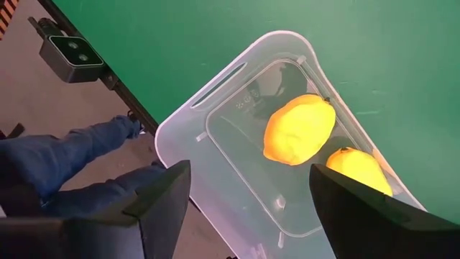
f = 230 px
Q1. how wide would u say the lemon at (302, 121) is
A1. About 64 millimeters.

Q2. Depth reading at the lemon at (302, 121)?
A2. That's 179 millimeters.

